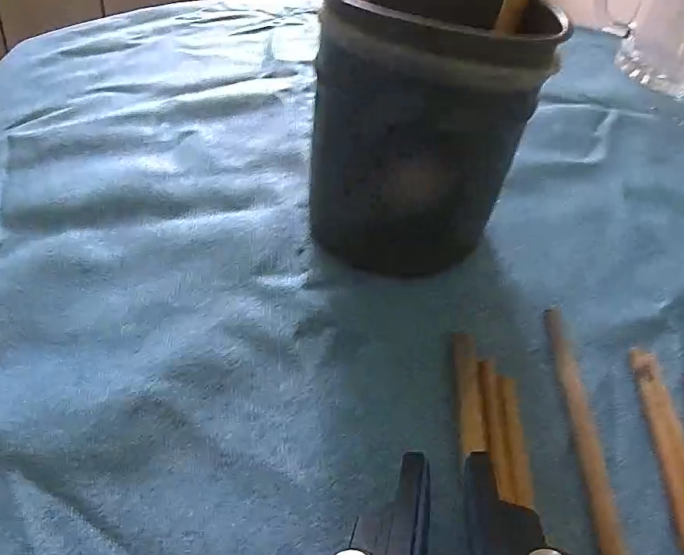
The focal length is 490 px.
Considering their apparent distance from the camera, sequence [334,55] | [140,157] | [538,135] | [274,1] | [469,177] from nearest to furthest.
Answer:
[334,55], [469,177], [140,157], [538,135], [274,1]

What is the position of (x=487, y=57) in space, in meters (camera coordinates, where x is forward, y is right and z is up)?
(0.115, 0.035, 0.059)

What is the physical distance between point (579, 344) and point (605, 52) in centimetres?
37.6

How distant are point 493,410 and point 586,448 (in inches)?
1.34

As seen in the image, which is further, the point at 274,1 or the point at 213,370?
the point at 274,1

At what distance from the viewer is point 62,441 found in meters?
0.137

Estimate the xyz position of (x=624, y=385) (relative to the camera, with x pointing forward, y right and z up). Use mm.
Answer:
(157, 105, -39)

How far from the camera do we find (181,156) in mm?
234

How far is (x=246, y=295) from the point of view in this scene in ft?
0.584

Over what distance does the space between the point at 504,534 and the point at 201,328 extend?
12.5 centimetres

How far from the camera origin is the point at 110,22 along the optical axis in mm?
382

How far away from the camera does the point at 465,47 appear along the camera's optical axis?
11.2 centimetres

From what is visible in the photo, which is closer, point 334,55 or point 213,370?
point 334,55

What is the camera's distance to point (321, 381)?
0.156 m

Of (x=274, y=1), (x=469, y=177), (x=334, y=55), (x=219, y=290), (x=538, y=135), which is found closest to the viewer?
(x=334, y=55)

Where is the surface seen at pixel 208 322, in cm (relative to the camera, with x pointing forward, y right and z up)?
(17.0, -4.8, -1.5)

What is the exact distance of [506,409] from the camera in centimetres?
14.8

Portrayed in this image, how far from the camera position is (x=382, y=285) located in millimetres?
183

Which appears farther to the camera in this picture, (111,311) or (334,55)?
(111,311)

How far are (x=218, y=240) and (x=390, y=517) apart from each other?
5.45 inches

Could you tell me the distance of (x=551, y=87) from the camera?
31.1 cm

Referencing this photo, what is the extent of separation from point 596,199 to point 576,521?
6.70 inches

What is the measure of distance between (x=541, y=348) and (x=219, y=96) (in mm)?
229
